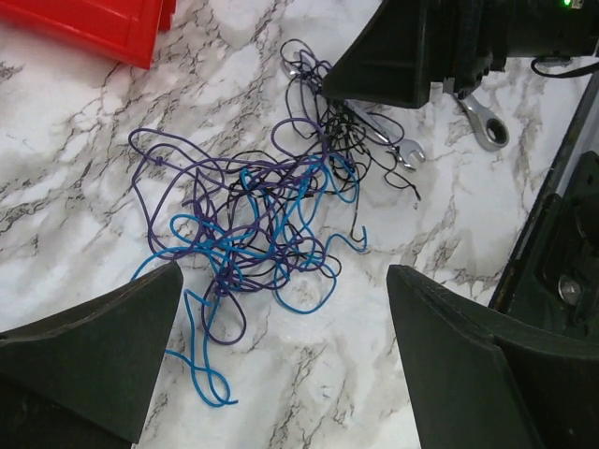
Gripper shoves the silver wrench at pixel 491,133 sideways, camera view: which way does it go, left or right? right
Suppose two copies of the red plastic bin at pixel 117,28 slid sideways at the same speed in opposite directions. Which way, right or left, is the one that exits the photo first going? left
